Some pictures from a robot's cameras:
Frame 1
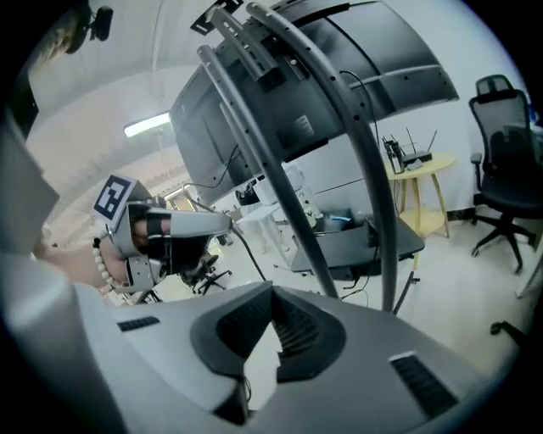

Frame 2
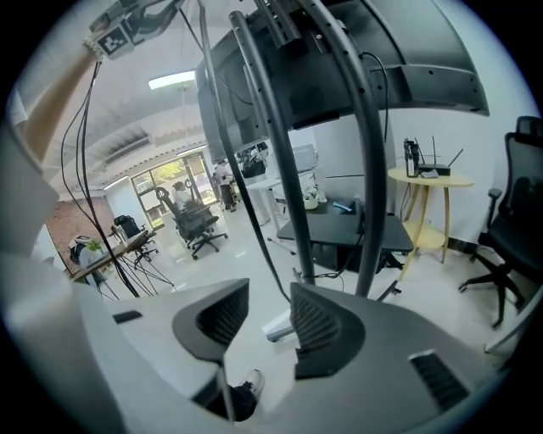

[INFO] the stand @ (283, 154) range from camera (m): 0.31
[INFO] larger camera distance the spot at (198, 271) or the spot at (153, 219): spot at (153, 219)
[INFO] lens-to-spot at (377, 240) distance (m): 0.26
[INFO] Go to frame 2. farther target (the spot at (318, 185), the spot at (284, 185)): spot at (318, 185)
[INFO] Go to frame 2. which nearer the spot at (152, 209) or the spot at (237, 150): spot at (237, 150)
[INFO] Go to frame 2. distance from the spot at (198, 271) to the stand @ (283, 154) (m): 1.84
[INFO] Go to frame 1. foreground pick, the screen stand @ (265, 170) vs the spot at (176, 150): screen stand @ (265, 170)
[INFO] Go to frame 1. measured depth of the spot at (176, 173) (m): 3.70
